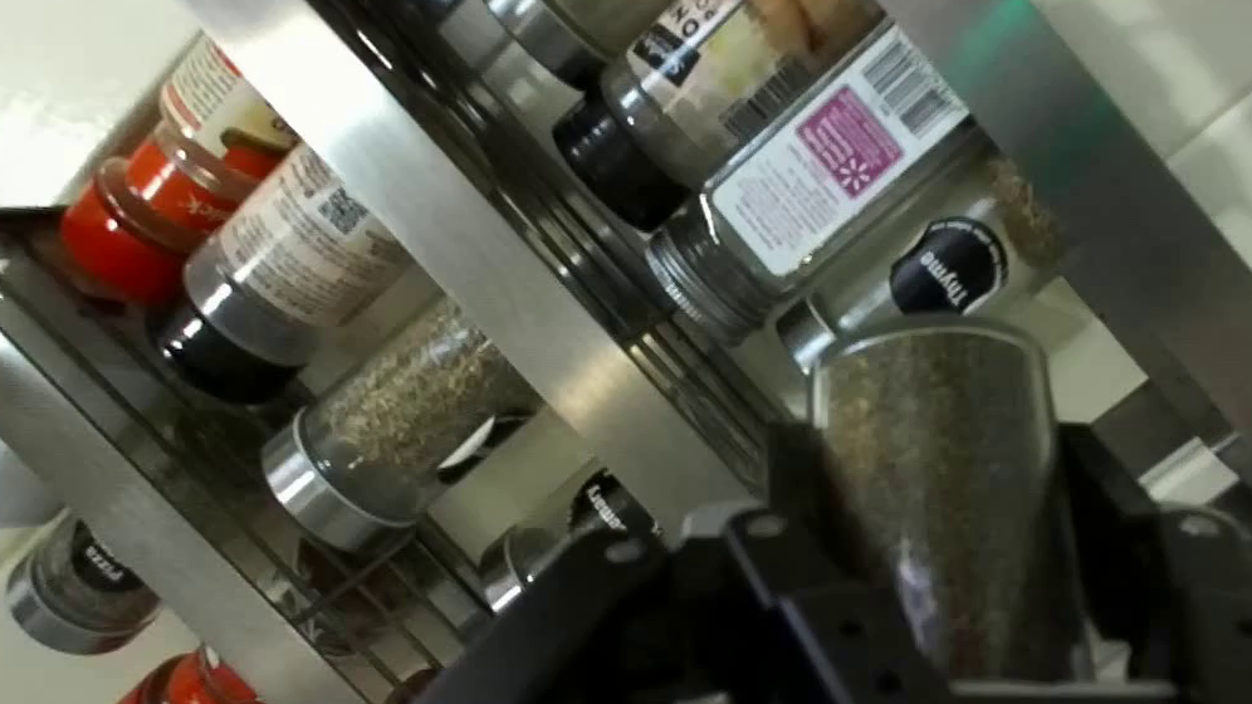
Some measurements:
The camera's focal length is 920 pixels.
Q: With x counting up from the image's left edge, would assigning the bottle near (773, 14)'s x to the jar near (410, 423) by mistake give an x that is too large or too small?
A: Too large
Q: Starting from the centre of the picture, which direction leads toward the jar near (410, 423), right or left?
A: Left
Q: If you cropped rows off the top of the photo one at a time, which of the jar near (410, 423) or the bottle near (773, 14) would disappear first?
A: The bottle
